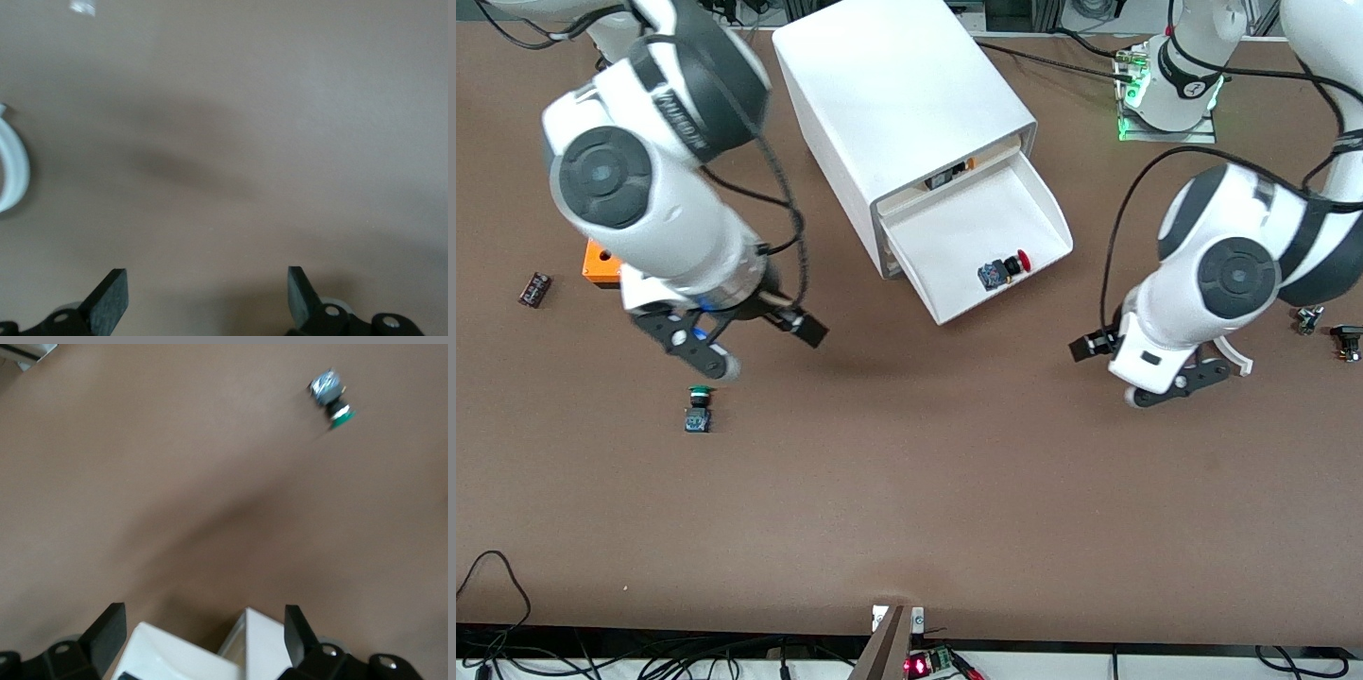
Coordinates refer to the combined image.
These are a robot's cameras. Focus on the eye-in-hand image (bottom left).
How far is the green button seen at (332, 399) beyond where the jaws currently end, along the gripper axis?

261 millimeters from the fingertips.

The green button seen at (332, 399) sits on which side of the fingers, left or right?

Should be right.

